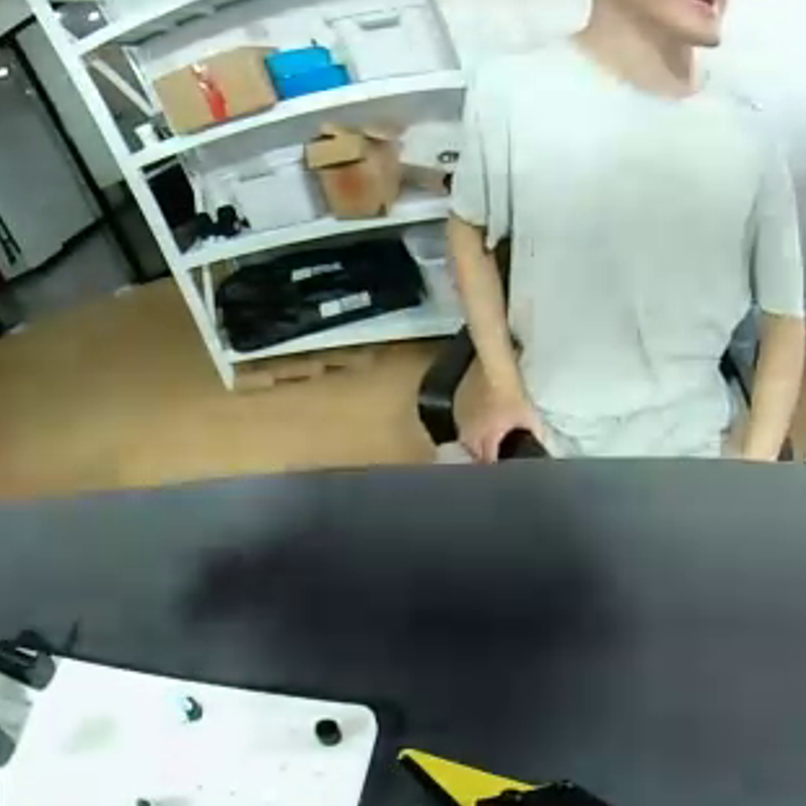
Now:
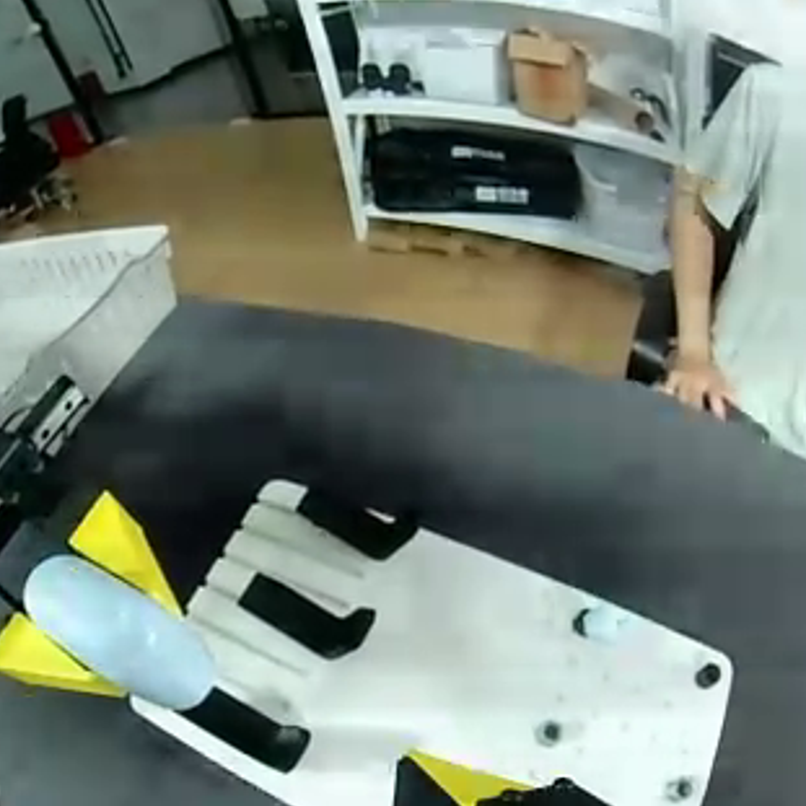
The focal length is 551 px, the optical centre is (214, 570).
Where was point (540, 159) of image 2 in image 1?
[371, 256]
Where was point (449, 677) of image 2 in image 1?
[82, 772]
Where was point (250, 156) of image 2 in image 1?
[132, 324]
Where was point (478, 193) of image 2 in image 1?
[322, 309]
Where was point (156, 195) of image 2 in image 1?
[54, 380]
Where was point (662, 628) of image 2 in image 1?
[279, 697]
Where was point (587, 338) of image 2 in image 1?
hidden
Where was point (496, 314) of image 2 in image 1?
[359, 424]
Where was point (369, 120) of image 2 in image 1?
[214, 267]
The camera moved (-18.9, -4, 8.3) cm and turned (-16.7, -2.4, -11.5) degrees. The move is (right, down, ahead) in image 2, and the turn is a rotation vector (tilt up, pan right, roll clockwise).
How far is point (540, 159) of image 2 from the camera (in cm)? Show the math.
In image 1: (371, 256)
Lens distortion: too large to triangulate
Depth: about 116.6 cm
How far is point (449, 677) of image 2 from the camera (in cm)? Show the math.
In image 1: (82, 772)
Lens distortion: too large to triangulate
Depth: about 24.2 cm
